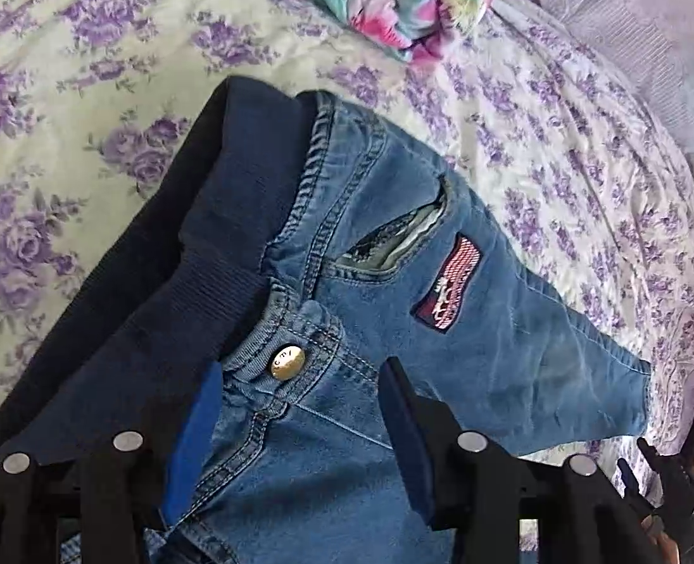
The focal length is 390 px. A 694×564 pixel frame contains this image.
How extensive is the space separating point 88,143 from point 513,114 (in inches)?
16.87

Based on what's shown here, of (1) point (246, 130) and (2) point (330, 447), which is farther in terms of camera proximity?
(2) point (330, 447)

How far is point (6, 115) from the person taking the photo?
13.3 cm

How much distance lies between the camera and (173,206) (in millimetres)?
147

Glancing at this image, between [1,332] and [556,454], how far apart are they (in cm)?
43.8

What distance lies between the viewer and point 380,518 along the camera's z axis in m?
0.19

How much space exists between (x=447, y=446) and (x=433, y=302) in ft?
0.50

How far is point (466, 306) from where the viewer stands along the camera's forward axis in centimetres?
24.5

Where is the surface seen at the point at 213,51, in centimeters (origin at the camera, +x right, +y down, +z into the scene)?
(-8.3, -15.0, 20.9)

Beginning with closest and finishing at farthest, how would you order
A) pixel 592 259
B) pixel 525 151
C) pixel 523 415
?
pixel 523 415 < pixel 525 151 < pixel 592 259

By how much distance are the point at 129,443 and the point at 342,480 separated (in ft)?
0.44

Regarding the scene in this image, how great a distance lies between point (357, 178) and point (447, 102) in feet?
0.69

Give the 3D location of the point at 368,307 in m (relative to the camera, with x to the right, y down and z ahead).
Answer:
(0.011, 0.013, 0.202)

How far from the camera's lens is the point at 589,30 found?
0.47 m

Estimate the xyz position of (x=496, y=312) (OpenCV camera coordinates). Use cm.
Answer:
(10.7, 2.2, 26.3)

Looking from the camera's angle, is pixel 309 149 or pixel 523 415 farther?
pixel 523 415

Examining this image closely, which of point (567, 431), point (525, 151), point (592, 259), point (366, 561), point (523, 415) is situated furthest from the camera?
point (592, 259)

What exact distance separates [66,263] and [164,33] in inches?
6.33

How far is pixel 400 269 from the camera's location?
0.21m

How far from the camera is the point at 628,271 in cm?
52.3

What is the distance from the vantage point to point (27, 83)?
14.0 cm

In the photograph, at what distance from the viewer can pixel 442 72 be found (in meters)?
0.33

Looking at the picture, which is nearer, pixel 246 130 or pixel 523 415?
pixel 246 130
